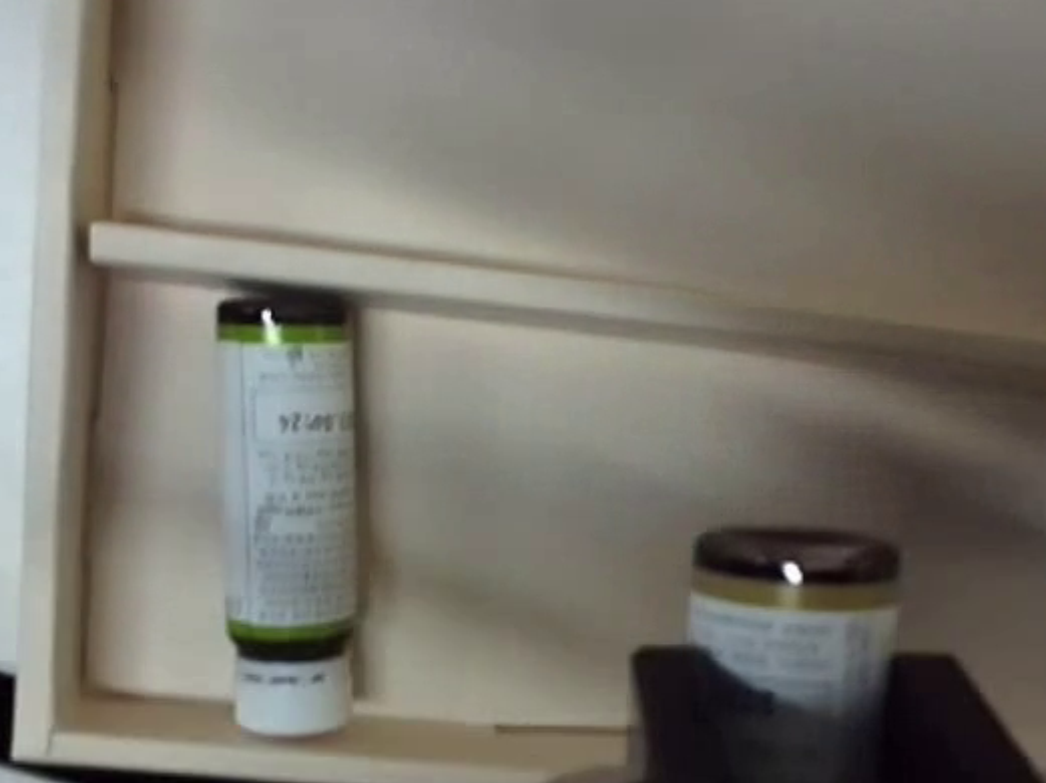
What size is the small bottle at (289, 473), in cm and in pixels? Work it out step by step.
Physical size ≈ 8.1 cm
Endpoints: (284, 295), (297, 735)
Apparent size = √((297 − 284)² + (735 − 295)²) = 440 px
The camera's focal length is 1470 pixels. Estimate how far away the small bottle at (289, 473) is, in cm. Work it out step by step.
Distance = focal length × physical size / apparent size = 1470 × 8.1 / 440 = 27.1 cm
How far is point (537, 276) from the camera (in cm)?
26.7
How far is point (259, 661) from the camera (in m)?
0.271
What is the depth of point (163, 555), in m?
0.283
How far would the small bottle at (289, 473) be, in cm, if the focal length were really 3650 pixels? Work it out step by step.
Distance = focal length × physical size / apparent size = 3650 × 8.1 / 440 = 67.2 cm
